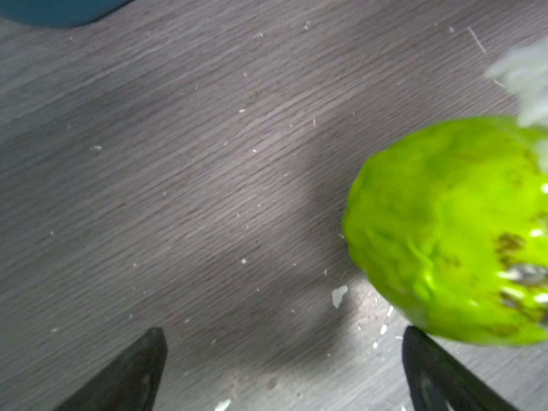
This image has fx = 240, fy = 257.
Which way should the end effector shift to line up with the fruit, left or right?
right
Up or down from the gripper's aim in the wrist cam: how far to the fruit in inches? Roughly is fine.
up: 2in
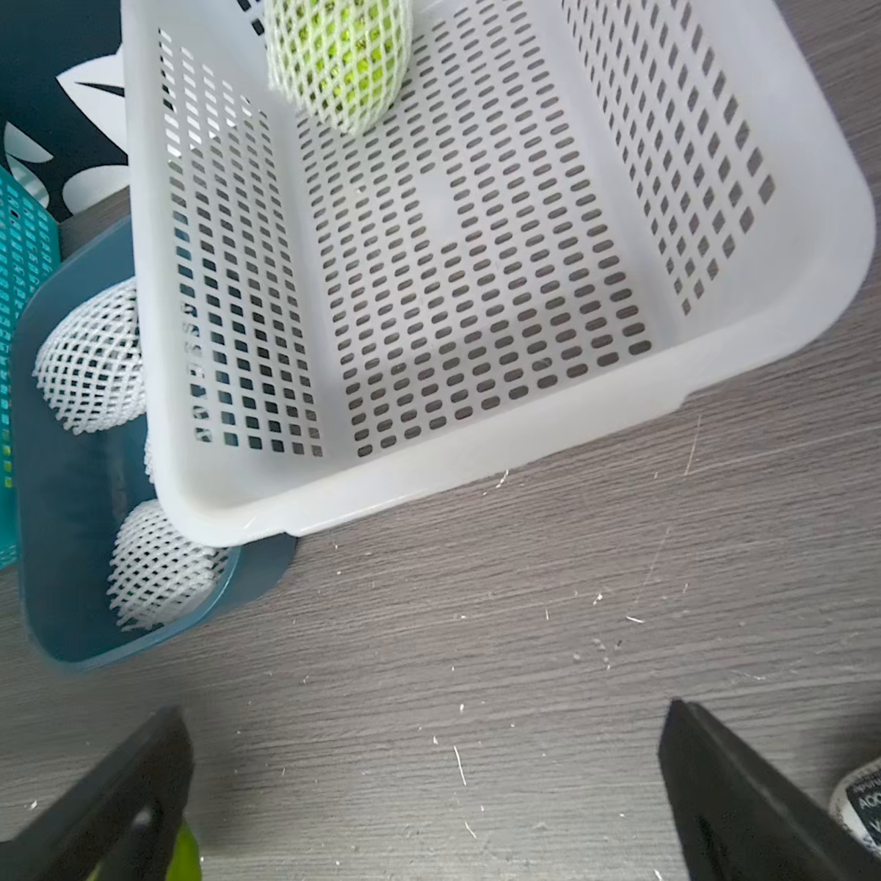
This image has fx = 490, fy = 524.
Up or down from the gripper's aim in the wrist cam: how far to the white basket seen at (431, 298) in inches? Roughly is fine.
up: 1in
